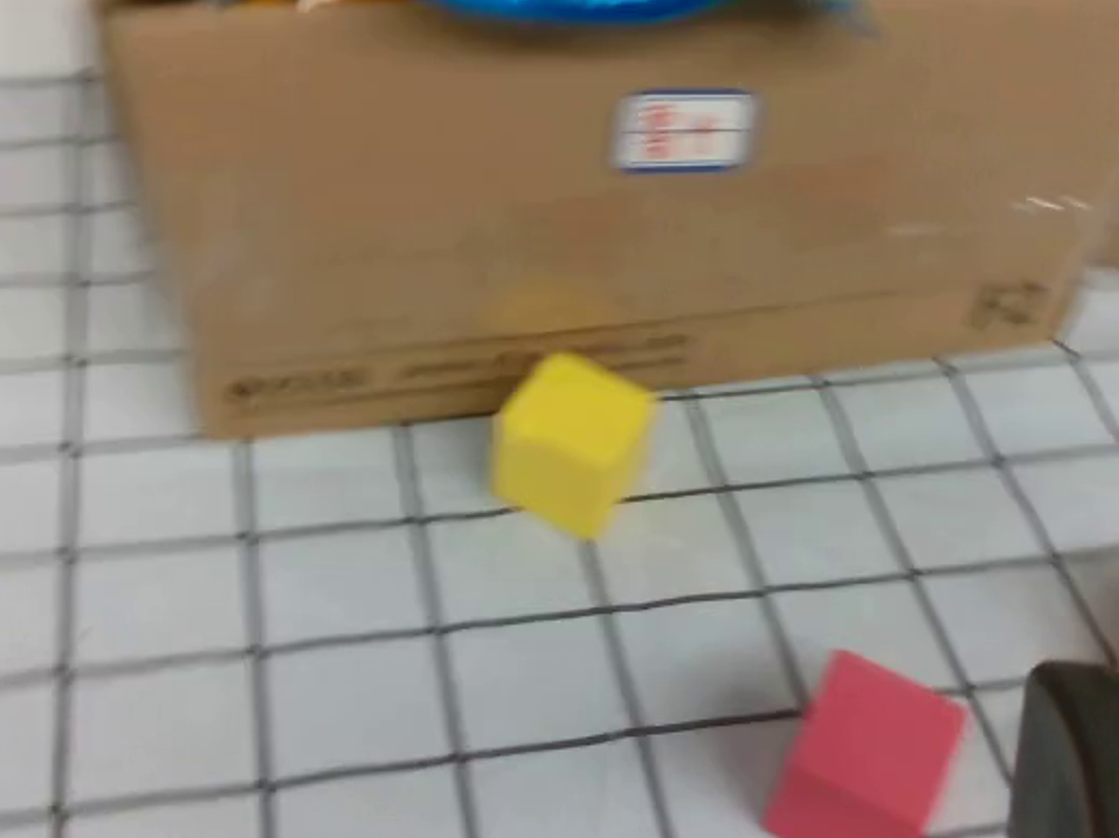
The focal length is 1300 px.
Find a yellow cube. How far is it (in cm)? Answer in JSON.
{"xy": [570, 429], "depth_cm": 37.9}
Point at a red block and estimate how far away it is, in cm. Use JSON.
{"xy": [872, 752], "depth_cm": 31.8}
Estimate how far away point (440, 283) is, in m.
0.373
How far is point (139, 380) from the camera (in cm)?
42.5
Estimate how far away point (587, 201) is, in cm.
36.3
